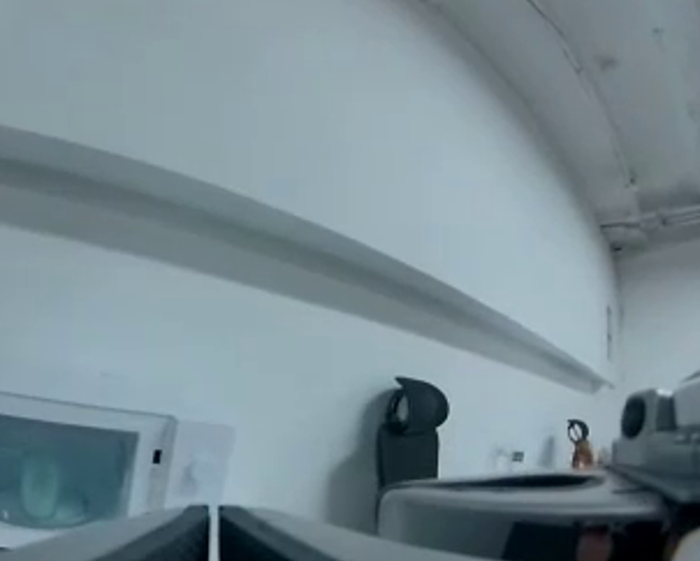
Is the pale cup located at (33, 481) or is the spot at (124, 63) the farther one from the camera?
A. the spot at (124, 63)
B. the pale cup located at (33, 481)
Answer:
A
How much distance separates the camera from the spot at (293, 59)?
A. 2039 mm
B. 936 mm
C. 430 mm
Answer:
B
Which is the far one, the spot at (390, 96) or the spot at (478, 446)?
A. the spot at (478, 446)
B. the spot at (390, 96)
Answer:
A
Now find how far the spot at (409, 471) is from the spot at (478, 446).
A. 756 mm
B. 508 mm
C. 1125 mm
D. 341 mm
Answer:
A
Need depth of the spot at (409, 471) from the camera.
A. 499 mm
B. 1034 mm
Answer:
B
Give the depth of the spot at (351, 202) relative to the camera.
A. 454 mm
B. 969 mm
Answer:
B
How far do you reckon the spot at (323, 492) is from the pale cup located at (33, 481)?
A. 366 mm
B. 554 mm
C. 242 mm
D. 836 mm
Answer:
D
the spot at (323, 492) further than 500 mm from cam
A. Yes
B. No
Answer:
A
